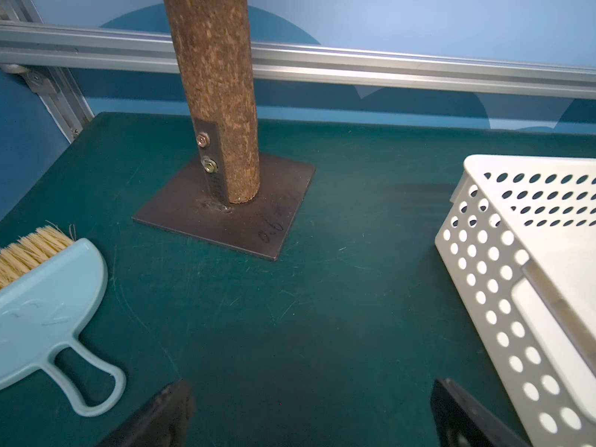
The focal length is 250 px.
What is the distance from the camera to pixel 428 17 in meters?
0.32

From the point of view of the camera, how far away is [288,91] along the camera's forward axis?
362mm

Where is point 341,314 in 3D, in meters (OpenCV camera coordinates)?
(0.033, 0.065, 0.184)

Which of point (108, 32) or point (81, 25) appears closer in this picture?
point (108, 32)

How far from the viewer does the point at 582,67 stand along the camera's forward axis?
0.34m

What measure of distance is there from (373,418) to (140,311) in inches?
6.74

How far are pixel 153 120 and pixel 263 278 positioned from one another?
0.951 feet

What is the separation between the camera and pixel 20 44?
0.30 meters

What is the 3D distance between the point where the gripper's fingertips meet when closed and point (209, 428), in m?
0.09

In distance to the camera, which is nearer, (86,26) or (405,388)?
(405,388)

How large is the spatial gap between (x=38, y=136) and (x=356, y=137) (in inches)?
15.93

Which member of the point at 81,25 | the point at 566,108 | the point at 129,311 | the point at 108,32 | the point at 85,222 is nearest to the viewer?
the point at 129,311

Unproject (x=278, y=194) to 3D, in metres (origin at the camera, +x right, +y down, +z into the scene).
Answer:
(-0.020, -0.027, 0.265)

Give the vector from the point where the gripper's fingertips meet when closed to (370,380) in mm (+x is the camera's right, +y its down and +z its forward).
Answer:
(42, 39, 64)

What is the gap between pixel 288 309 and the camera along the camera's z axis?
18.6 cm

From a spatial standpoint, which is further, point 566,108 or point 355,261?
point 566,108

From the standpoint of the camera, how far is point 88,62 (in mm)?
309

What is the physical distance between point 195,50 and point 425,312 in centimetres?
23.1

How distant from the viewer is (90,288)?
0.19 m

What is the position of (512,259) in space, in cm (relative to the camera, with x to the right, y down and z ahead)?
(12.5, 2.0, 13.8)

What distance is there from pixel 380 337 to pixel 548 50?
45.2 centimetres

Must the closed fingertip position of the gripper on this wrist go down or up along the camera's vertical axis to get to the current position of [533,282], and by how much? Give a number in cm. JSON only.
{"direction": "up", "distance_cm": 2.8}

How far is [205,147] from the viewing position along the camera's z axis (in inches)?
8.17

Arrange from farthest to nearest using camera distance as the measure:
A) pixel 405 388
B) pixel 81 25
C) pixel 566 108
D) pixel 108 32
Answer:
pixel 566 108 → pixel 81 25 → pixel 108 32 → pixel 405 388

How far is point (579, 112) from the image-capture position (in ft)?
1.27

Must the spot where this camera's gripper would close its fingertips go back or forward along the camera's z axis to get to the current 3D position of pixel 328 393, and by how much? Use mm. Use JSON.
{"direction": "forward", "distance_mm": 58}

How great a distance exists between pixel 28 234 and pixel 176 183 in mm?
122
